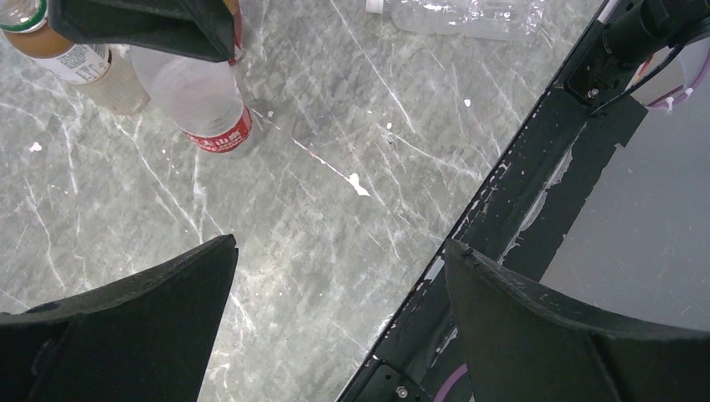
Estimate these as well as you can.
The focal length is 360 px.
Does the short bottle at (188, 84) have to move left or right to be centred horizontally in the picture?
Right.

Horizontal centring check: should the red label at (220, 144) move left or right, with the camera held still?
Right.

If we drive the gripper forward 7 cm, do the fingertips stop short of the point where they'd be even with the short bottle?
Yes.

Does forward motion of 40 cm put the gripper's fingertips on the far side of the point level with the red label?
Yes.

